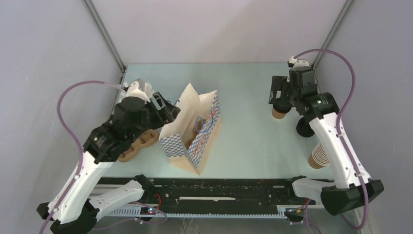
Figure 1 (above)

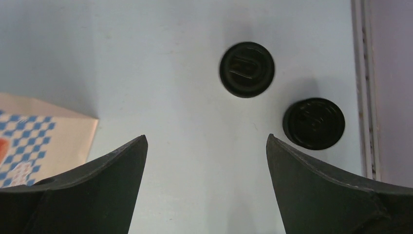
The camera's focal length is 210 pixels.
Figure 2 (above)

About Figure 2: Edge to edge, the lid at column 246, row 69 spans 84 mm.
